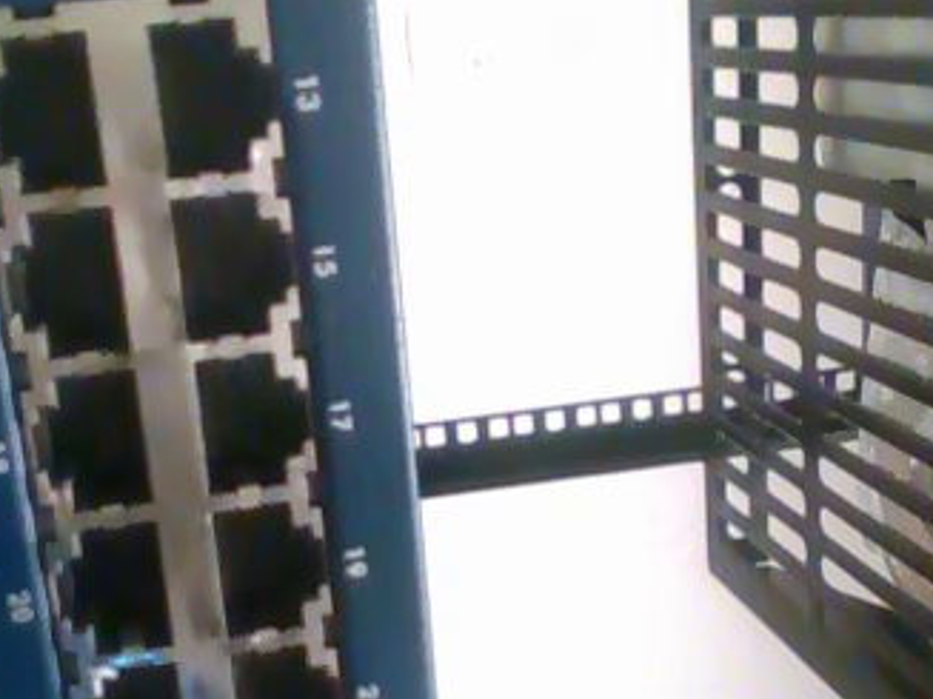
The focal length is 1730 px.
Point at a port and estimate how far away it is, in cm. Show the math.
Pixel: (258, 417)
Edge pixels: (249, 354), (263, 485)
Span in the image = sqrt((263 - 249)**2 + (485 - 354)**2) = 132 px
Real span ~ 1.2 cm
Depth = focal length * real span / span in the image = 1730 * 1.2 / 132 = 15.7 cm
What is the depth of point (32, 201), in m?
0.149
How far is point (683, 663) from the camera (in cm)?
260.1
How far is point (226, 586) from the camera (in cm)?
16.4
